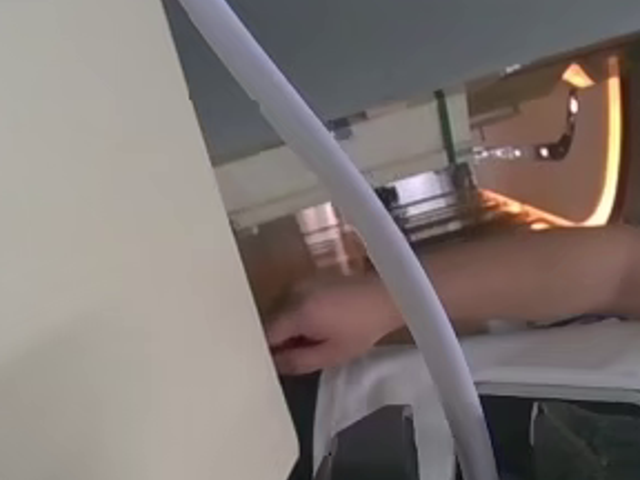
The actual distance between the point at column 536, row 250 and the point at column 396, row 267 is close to 27.1 inches.
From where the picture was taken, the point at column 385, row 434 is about 3.4 inches away.
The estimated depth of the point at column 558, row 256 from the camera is 29.9 inches.
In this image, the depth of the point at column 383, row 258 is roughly 4.0 inches.
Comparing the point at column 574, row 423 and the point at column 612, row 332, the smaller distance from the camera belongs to the point at column 574, row 423.
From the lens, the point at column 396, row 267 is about 4.0 inches away.
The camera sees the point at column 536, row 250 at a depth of 30.1 inches.
